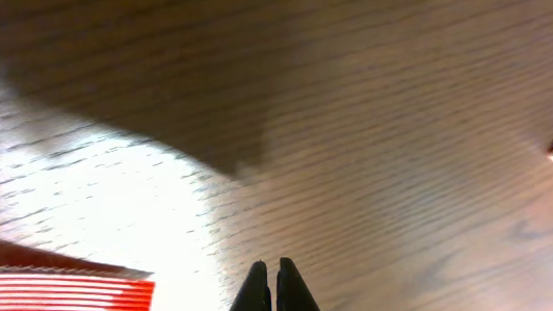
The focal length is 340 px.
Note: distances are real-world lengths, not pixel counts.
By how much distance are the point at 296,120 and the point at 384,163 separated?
4.9cm

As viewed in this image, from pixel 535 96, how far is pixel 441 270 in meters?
0.116

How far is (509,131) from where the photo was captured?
0.161 metres

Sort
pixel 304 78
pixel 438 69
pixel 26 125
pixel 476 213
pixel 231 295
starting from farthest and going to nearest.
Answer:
pixel 476 213, pixel 231 295, pixel 438 69, pixel 304 78, pixel 26 125

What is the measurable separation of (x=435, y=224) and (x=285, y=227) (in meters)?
0.093

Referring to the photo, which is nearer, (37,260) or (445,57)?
(37,260)

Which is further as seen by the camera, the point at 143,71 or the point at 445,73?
the point at 445,73

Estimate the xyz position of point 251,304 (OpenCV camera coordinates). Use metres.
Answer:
(-0.005, 0.030, 0.067)

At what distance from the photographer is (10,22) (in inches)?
2.60

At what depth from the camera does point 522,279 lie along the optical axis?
0.946ft

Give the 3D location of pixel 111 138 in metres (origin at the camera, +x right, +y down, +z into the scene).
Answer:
(-0.043, -0.004, 0.086)

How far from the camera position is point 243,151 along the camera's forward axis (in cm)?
10.5

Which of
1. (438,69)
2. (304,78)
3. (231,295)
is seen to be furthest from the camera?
(231,295)

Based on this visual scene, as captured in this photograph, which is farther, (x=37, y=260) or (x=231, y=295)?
(x=231, y=295)

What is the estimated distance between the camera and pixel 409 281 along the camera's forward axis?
20.2 centimetres

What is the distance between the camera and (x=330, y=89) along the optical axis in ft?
0.349

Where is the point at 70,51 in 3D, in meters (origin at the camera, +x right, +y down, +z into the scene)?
(-0.045, -0.023, 0.073)

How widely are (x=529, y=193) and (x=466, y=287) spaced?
86 millimetres

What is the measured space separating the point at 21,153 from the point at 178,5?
0.170 ft

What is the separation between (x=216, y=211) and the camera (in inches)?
4.47

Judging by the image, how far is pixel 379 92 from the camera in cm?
11.5

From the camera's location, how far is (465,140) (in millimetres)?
150

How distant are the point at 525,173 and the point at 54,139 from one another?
22.0cm
